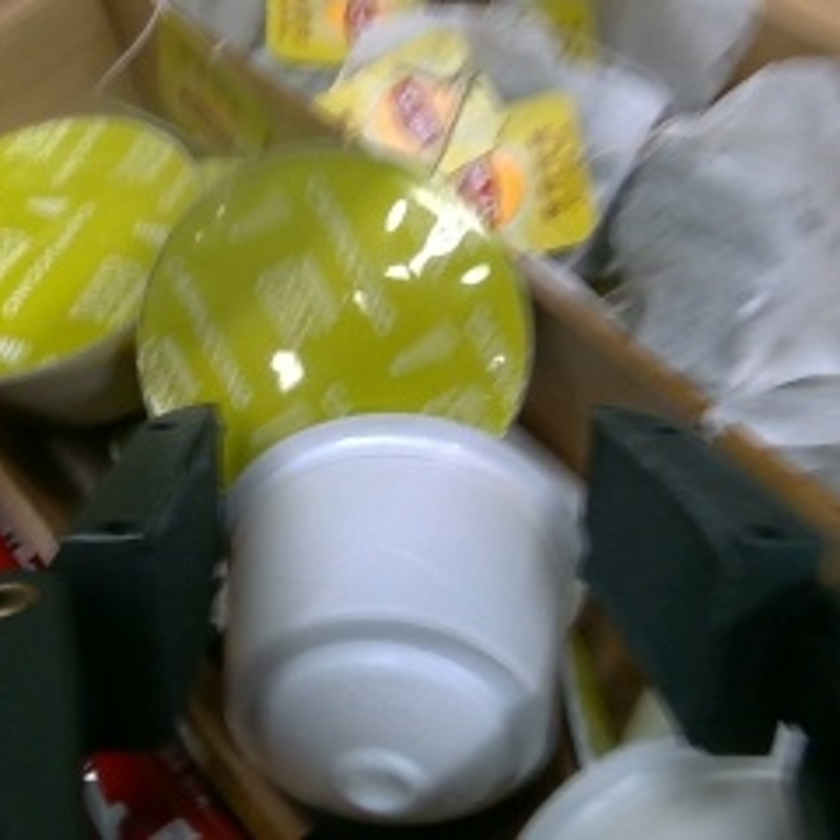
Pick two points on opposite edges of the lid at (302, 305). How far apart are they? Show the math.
Real span ~ 5.2 cm
Endpoints: (137, 332), (517, 272)
Span in the image = sqrt((517 - 137)**2 + (332 - 272)**2) = 385 px
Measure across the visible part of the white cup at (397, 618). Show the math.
Real span ~ 3.7 cm
Endpoints: (227, 611), (563, 625)
Span in the image = sqrt((563 - 227)**2 + (625 - 611)**2) = 336 px
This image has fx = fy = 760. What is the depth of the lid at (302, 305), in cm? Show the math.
Depth = focal length * real span / span in the image = 760 * 5.2 / 385 = 10.3 cm
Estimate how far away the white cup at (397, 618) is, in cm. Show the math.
Depth = focal length * real span / span in the image = 760 * 3.7 / 336 = 8.4 cm
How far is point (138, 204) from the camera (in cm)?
11.4
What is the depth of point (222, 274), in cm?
10.2
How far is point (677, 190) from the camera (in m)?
0.125
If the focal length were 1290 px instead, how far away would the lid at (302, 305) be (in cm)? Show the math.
Depth = focal length * real span / span in the image = 1290 * 5.2 / 385 = 17.4 cm
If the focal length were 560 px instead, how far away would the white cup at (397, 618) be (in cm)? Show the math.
Depth = focal length * real span / span in the image = 560 * 3.7 / 336 = 6.2 cm
